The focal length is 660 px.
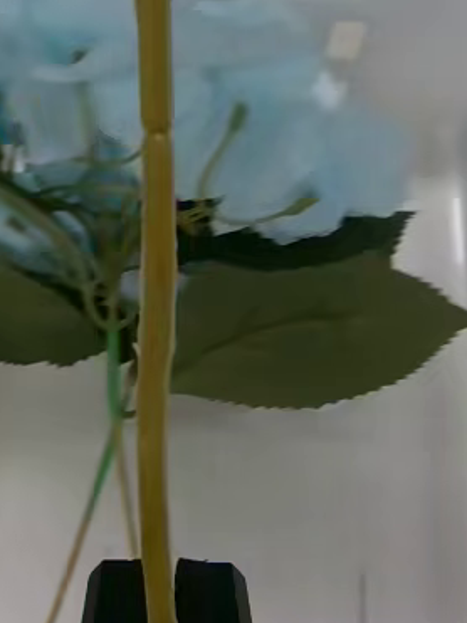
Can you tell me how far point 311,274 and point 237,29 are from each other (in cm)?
9.0

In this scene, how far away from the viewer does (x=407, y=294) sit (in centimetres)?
24.0

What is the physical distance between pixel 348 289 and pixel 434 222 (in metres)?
0.12

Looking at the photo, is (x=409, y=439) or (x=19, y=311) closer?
(x=19, y=311)

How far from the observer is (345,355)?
0.26 m

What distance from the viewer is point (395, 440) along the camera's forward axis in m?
0.31

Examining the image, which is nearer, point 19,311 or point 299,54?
point 299,54

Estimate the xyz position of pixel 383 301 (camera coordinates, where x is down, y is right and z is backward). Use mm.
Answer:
(-4, 53, -243)

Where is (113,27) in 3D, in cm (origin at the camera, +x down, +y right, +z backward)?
(-7.8, -3.2, -17.1)

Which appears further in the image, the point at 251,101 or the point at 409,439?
the point at 409,439

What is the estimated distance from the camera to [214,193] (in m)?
0.20

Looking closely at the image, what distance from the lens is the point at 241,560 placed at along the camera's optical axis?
292mm

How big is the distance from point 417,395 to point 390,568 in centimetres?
7.5

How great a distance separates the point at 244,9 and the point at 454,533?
9.23 inches

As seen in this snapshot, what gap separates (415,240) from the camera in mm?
335

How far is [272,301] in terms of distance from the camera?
0.799 ft

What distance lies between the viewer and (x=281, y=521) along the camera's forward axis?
0.973 ft

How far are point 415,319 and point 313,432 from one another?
0.09m

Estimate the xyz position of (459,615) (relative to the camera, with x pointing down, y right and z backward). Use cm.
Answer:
(12.5, 9.2, -29.2)

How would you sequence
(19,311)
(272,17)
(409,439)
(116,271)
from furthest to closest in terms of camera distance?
(409,439) > (19,311) > (116,271) > (272,17)

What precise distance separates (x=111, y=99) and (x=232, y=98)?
0.04 m

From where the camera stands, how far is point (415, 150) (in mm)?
345

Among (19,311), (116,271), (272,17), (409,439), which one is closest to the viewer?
(272,17)
